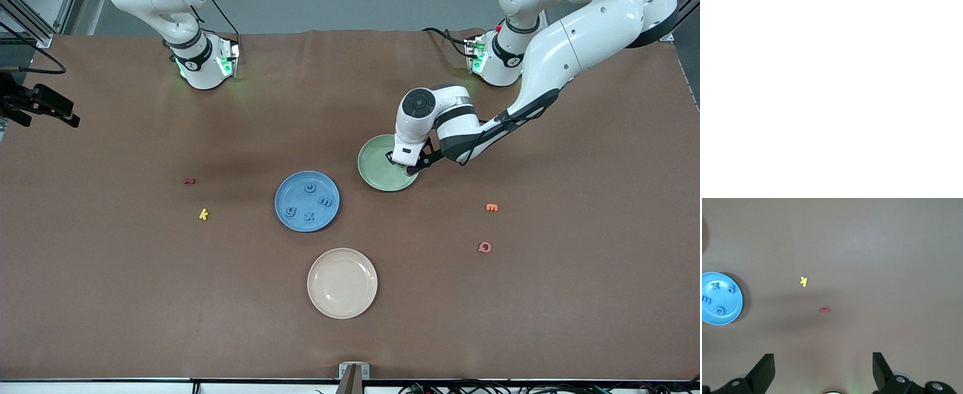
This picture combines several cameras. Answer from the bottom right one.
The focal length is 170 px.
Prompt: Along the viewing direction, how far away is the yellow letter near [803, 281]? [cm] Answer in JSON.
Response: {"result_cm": 61.1}

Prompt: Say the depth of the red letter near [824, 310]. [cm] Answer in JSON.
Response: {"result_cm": 63.1}

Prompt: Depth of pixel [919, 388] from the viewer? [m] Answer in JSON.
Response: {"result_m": 0.102}

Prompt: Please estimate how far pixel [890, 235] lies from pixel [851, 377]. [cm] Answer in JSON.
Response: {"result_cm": 57.3}

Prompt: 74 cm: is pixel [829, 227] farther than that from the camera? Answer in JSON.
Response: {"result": false}

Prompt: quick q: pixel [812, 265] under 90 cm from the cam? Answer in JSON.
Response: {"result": true}

